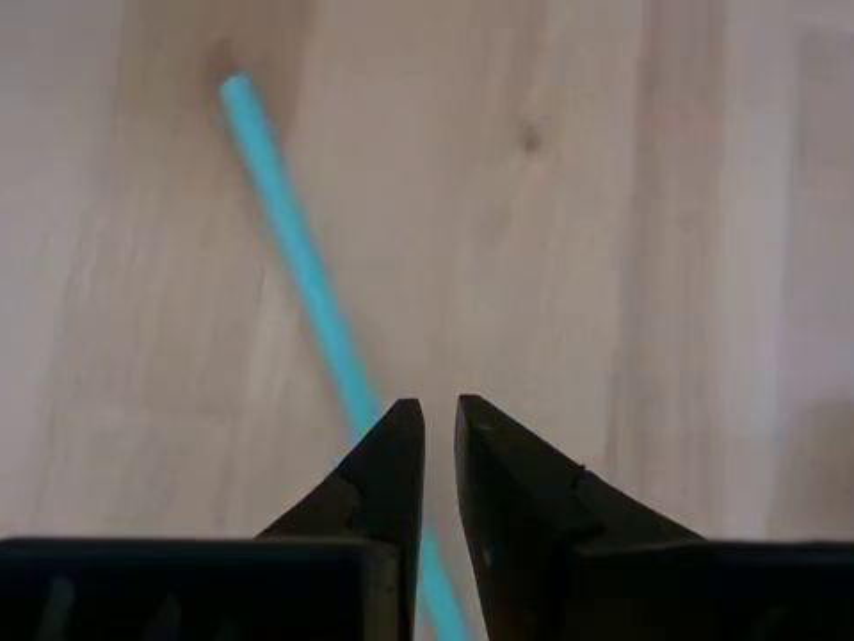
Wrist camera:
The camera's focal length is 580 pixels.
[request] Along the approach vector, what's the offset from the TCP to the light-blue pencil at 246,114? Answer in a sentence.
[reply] Ignoring sideways offset, the light-blue pencil at 246,114 is ahead of the fingertips along the tool axis by 59 millimeters.
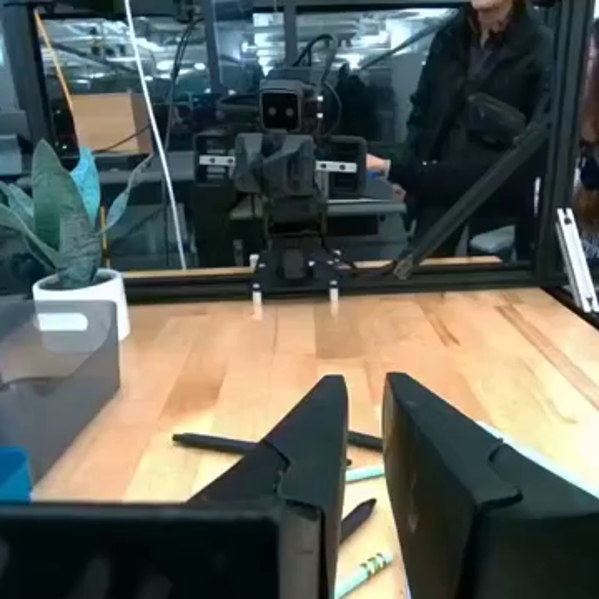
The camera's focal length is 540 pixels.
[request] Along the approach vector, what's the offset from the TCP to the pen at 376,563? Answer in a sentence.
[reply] Ignoring sideways offset, the pen at 376,563 is ahead of the fingertips along the tool axis by 140 millimeters.
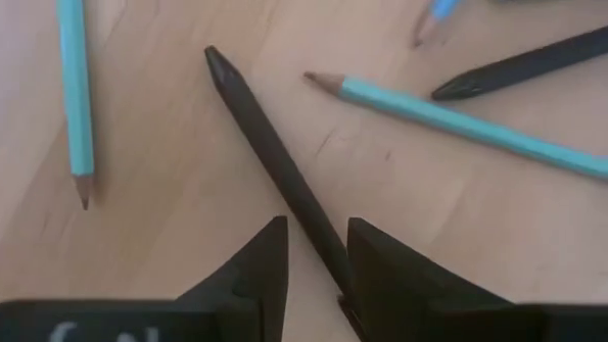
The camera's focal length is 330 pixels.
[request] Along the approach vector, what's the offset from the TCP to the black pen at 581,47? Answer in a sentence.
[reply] Ignoring sideways offset, the black pen at 581,47 is ahead of the fingertips along the tool axis by 40 millimeters.
